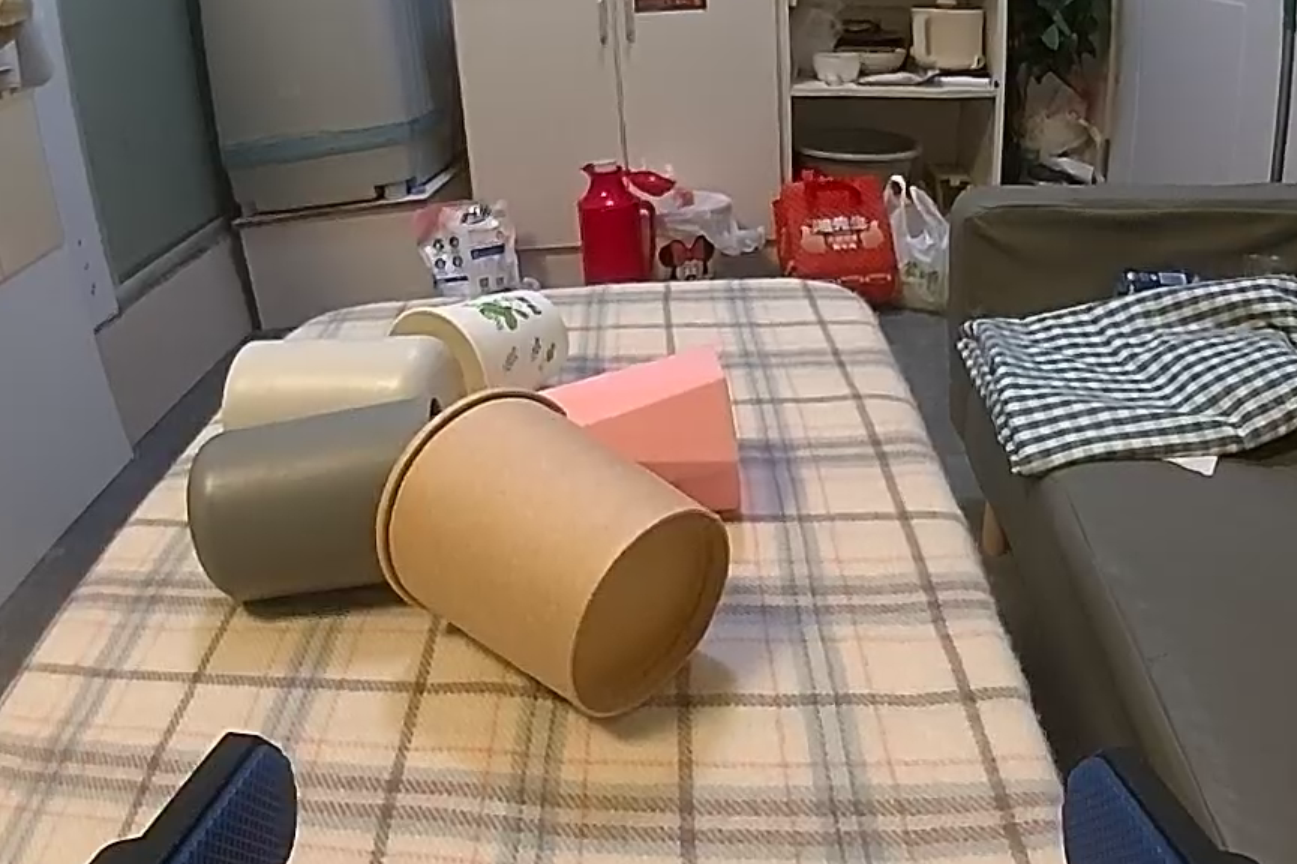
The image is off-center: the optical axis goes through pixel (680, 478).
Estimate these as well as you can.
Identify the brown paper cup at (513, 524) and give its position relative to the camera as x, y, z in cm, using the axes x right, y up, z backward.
-5.1, -1.3, -27.3
